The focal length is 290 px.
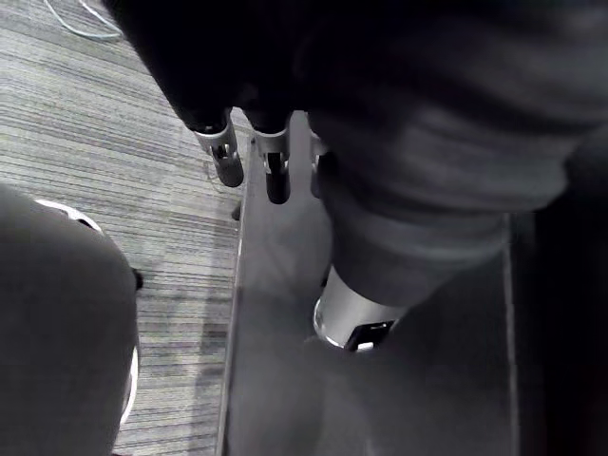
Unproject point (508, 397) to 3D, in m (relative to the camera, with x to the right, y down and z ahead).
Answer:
(0.065, 0.052, 0.094)

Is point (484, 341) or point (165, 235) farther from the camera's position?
point (165, 235)

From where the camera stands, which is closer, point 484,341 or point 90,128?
point 484,341

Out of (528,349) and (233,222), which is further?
(233,222)

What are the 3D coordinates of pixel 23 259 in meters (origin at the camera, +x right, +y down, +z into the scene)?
(-0.093, 0.007, 0.092)

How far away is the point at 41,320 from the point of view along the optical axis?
9.4 cm

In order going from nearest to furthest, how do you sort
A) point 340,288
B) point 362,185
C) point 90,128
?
point 362,185
point 340,288
point 90,128

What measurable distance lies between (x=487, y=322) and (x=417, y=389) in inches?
1.67

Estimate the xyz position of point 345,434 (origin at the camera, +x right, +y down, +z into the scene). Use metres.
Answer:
(0.018, 0.104, 0.152)

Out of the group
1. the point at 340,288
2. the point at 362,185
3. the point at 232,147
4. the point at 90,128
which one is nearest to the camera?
the point at 362,185

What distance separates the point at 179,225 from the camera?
54.2 cm

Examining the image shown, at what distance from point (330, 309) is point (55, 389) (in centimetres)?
9.8

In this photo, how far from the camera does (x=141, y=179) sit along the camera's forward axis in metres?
0.524

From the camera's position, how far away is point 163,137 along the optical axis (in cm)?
54.7

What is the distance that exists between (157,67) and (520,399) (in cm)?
15.0

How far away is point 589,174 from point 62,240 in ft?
0.568

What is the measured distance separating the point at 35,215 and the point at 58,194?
0.490 m

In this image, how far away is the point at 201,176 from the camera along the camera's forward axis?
0.569 metres

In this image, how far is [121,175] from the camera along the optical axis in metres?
0.512

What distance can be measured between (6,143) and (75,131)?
0.322 feet

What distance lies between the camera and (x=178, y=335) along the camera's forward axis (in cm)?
52.3

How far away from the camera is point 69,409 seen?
0.338 feet

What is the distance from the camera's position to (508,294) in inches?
3.79
